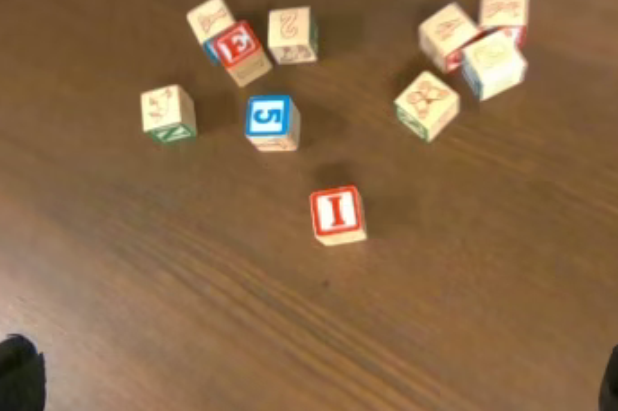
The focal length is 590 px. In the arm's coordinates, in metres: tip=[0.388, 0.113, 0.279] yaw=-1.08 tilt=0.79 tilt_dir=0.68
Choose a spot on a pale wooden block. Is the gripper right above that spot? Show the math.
Pale wooden block: at (426, 104)
Spot straight below the gripper: (408, 370)
Error right in the picture ≈ 0.021 m
Error up in the picture ≈ 0.164 m
Picture right, in the arm's axes = (cos(yaw), sin(yaw)) = (cos(-1.08), sin(-1.08)) = (0.471, -0.882)
Picture up, in the arm's axes = (-sin(yaw), cos(yaw)) = (0.882, 0.471)
Move = error right × picture right + error up × picture up = 0.021 × (0.471, -0.882) + 0.164 × (0.882, 0.471) = (0.155, 0.059) m
Goal = tip + move = (0.388, 0.113) + (0.155, 0.059) = (0.543, 0.172) m
Length of the move = √(0.155² + 0.059²) = 0.166 m
Lined up (within 0.02 m)? 0.166 ≥ 0.02, so no
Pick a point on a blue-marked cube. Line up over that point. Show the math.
Blue-marked cube: at (272, 112)
Spot straight below the gripper: (408, 370)
Error right in the picture ≈ -0.084 m
Error up in the picture ≈ 0.166 m
Picture right, in the arm's axes = (cos(yaw), sin(yaw)) = (cos(-1.08), sin(-1.08)) = (0.471, -0.882)
Picture up, in the arm's axes = (-sin(yaw), cos(yaw)) = (0.882, 0.471)
Move = error right × picture right + error up × picture up = -0.084 × (0.471, -0.882) + 0.166 × (0.882, 0.471) = (0.107, 0.152) m
Goal = tip + move = (0.388, 0.113) + (0.107, 0.152) = (0.495, 0.265) m
Length of the move = √(0.107² + 0.152²) = 0.186 m
Lined up already (within 0.02 m)? 0.186 ≥ 0.02, so no
